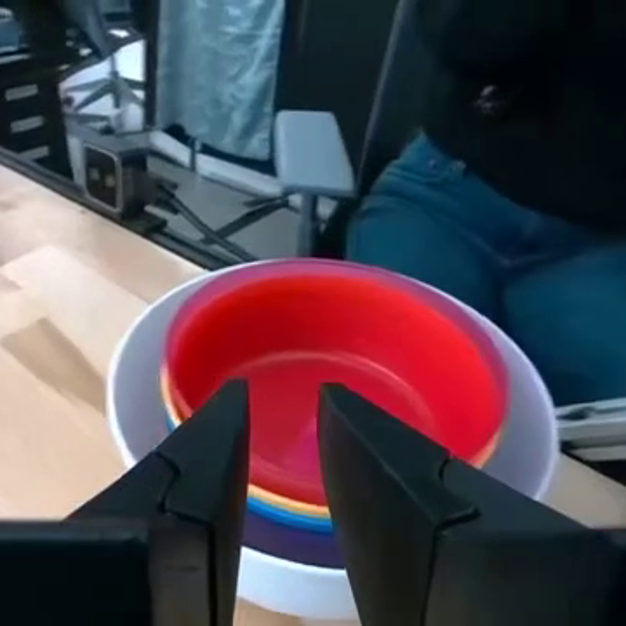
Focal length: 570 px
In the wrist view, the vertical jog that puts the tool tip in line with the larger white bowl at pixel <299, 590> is 7.1cm down.
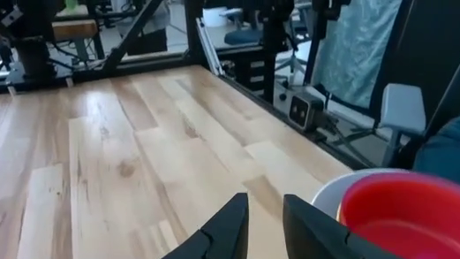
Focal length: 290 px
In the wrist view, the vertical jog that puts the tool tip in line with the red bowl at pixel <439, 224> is 6.9cm down.
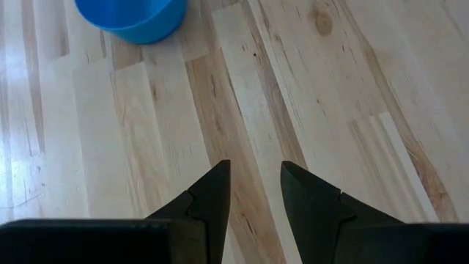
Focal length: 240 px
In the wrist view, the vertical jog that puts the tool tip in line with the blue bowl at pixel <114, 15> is 9.3cm up.
